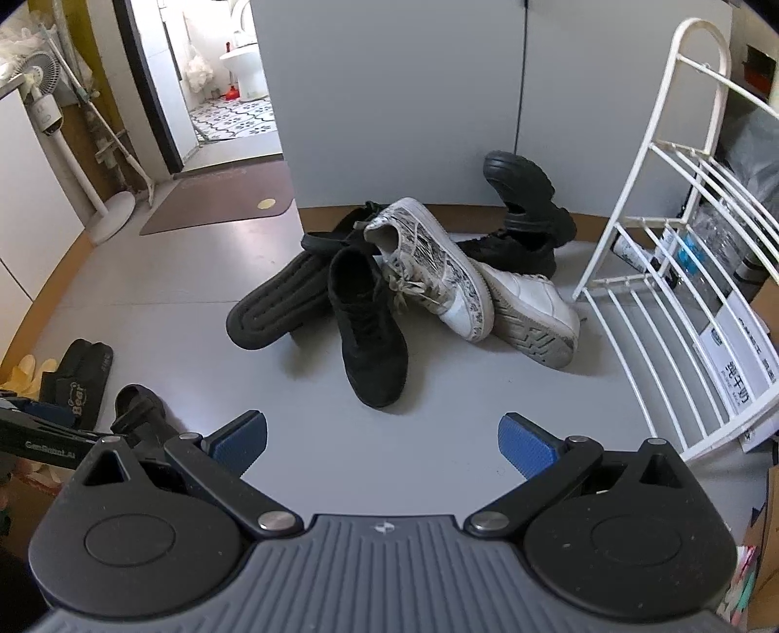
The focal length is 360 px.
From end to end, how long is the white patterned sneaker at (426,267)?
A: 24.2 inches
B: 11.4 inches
B
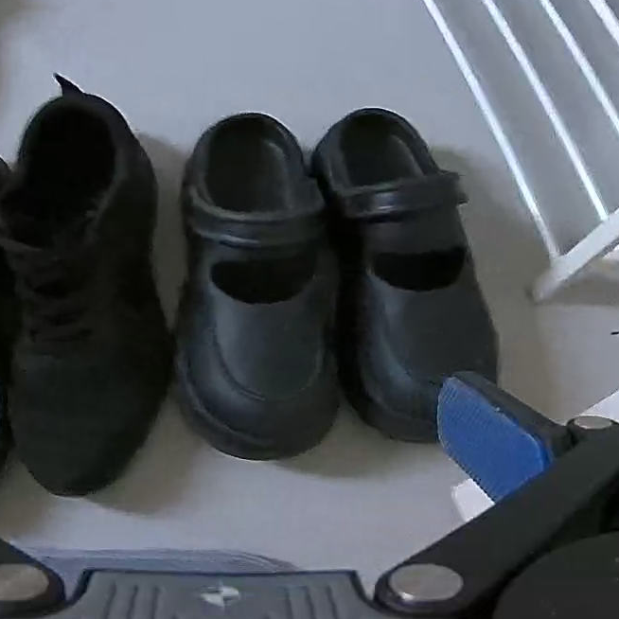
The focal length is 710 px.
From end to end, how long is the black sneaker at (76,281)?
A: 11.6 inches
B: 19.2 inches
A
